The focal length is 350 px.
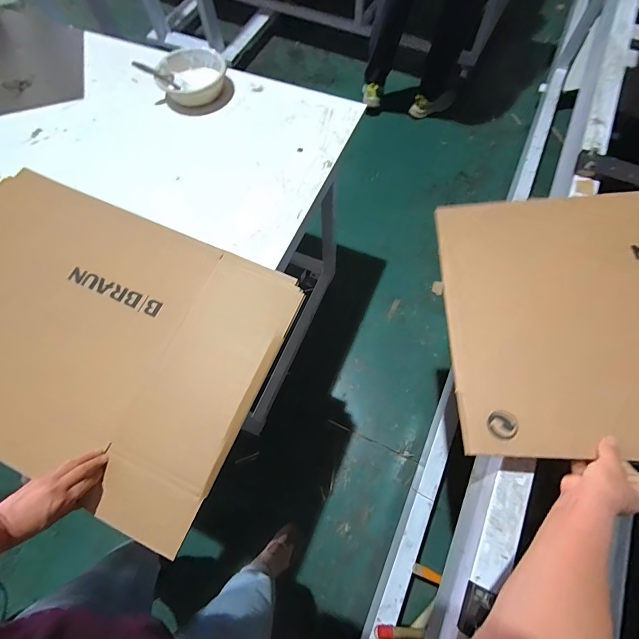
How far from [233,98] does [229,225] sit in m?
0.457

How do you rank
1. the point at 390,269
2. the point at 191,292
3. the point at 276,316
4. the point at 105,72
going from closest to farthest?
the point at 191,292 < the point at 276,316 < the point at 105,72 < the point at 390,269

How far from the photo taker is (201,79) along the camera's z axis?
0.999 m

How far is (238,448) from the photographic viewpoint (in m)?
1.276

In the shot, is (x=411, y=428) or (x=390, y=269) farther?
(x=390, y=269)

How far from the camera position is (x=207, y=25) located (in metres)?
1.923

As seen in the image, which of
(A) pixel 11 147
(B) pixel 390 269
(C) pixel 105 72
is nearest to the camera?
(A) pixel 11 147

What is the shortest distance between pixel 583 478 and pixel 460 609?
10.04 inches

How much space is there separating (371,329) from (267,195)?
0.747m

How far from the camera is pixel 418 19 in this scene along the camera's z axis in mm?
1611

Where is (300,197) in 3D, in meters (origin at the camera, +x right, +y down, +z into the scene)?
(-0.046, -0.298, 0.853)

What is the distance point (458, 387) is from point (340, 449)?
81.3 centimetres

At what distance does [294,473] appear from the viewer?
127.4cm

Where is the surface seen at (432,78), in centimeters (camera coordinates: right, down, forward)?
(57.1, -122.2, 177.2)

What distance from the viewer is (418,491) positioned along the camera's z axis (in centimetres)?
102.1

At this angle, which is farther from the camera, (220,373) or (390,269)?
(390,269)

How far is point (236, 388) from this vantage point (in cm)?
77.4

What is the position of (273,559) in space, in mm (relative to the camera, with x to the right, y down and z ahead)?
(-146, 759, 1106)

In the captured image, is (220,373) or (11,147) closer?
(220,373)

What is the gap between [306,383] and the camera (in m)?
1.399

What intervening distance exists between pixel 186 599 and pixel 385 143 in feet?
7.576

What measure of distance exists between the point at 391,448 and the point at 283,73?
91.20 inches

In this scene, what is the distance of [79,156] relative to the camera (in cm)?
93.8
